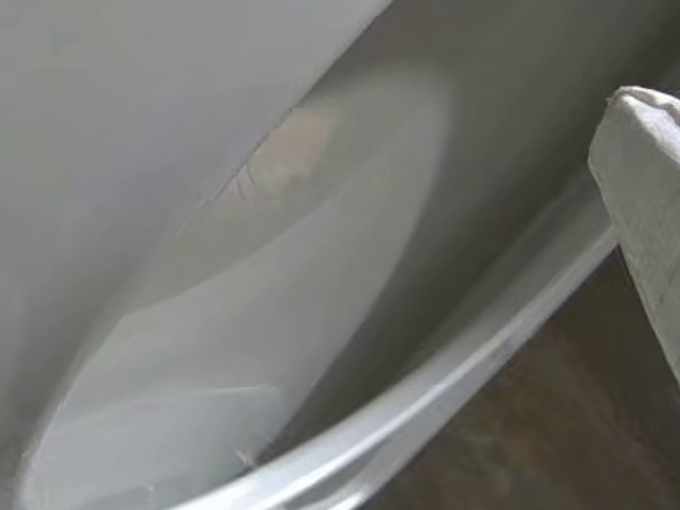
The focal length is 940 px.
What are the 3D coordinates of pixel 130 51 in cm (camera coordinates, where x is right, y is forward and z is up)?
(-3.2, 14.0, 3.1)

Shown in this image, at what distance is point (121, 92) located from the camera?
144 millimetres

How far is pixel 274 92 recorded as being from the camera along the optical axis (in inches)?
6.33

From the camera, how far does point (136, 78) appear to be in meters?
0.144

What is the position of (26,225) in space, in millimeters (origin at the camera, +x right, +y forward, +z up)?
(-53, 154, 5)

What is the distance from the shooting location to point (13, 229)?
153mm

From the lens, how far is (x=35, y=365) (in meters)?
0.184

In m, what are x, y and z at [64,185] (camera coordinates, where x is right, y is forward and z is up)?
(-0.046, 0.152, 0.012)

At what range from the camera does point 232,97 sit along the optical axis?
0.515ft

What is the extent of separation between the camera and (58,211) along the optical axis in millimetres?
155

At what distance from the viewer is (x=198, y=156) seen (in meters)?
0.162

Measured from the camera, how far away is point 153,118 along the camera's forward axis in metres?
0.152
